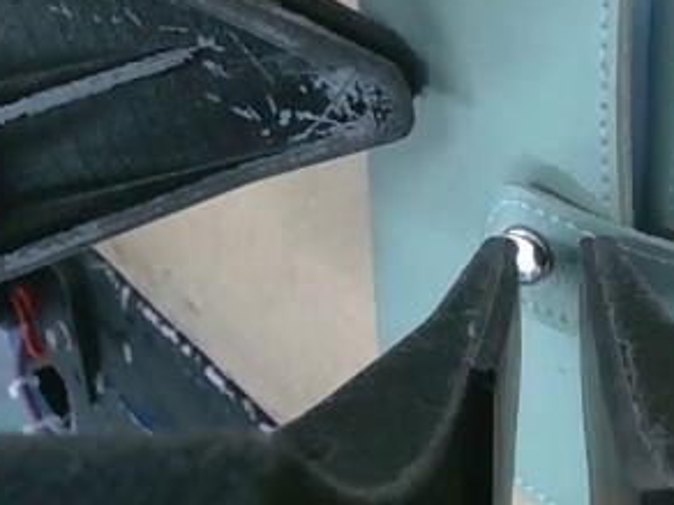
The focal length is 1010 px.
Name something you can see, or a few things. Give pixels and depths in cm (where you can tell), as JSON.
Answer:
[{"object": "pale snap button", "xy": [527, 254]}, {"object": "holder", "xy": [497, 44], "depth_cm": 15.6}]

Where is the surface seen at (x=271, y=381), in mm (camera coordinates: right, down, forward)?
(-19, 41, 338)

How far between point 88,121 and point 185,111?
1.5cm

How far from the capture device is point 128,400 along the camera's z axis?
1.525 feet

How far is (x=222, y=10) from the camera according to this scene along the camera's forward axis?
15.5 cm

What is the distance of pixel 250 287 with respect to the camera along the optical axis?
0.325 meters

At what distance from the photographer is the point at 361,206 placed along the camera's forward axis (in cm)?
24.9

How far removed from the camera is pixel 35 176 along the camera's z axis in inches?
6.79

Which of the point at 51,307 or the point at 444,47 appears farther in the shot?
the point at 51,307

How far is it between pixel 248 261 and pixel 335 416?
0.237 meters

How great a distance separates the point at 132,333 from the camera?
1.417 ft

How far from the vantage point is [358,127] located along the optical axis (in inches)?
6.57

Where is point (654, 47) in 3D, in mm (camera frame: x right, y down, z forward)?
(48, -31, 145)

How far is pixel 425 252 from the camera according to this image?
0.193 m

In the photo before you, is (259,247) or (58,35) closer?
(58,35)

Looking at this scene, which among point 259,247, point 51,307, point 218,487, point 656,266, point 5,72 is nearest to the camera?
point 218,487

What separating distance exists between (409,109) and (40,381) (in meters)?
0.453

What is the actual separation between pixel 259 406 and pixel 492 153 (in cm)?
20.6
